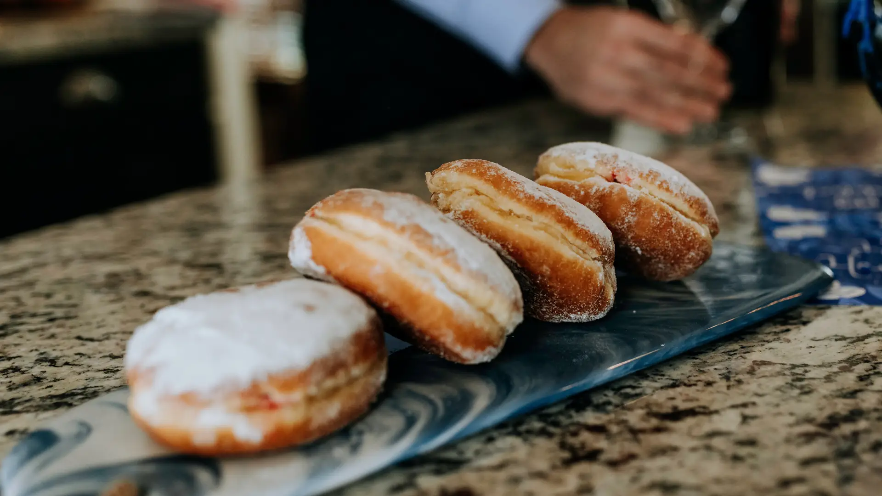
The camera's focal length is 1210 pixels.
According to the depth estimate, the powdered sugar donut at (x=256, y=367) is 40 centimeters from the camera.
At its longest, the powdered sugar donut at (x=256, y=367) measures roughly 9 centimeters.
